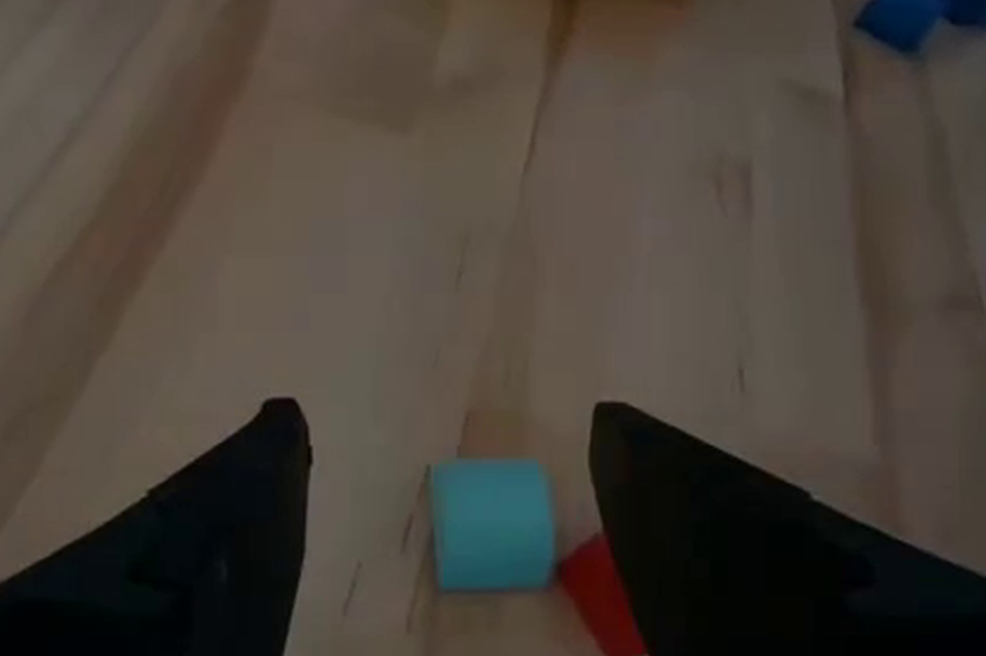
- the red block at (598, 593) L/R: right
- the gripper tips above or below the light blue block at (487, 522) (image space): above
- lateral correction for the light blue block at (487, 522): 0.014 metres to the right
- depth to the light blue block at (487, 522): 0.196 metres
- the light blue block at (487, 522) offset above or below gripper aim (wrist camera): 0.062 metres down
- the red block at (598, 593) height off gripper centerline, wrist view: 0.078 metres down
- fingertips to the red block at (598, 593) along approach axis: 0.062 metres
